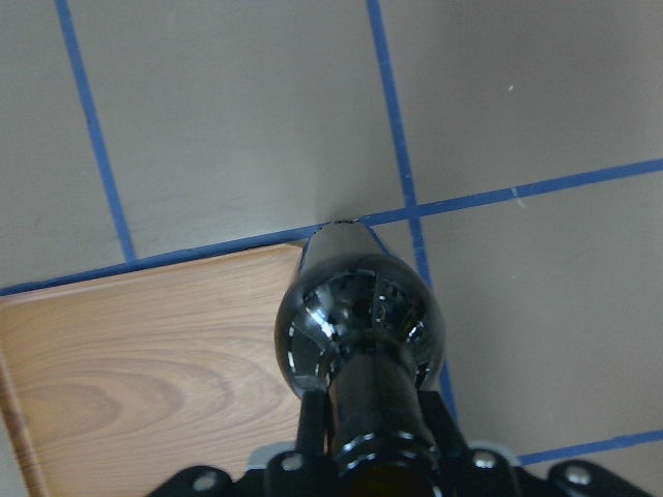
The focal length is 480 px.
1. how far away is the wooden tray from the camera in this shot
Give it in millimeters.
426 millimeters
